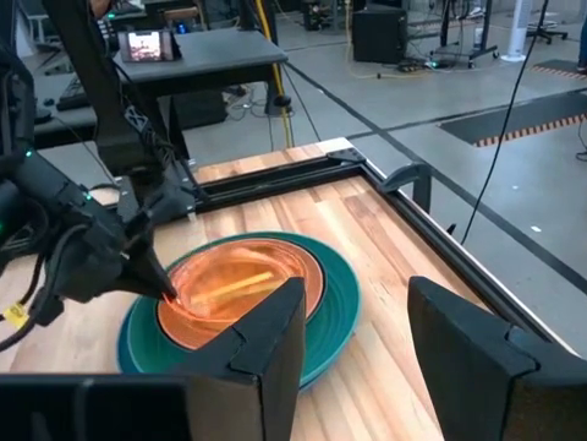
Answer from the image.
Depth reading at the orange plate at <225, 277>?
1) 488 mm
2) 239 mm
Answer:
1
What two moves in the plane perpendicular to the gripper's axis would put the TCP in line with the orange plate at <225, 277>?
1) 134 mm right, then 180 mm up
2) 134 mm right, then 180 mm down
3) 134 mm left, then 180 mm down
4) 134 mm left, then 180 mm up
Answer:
3
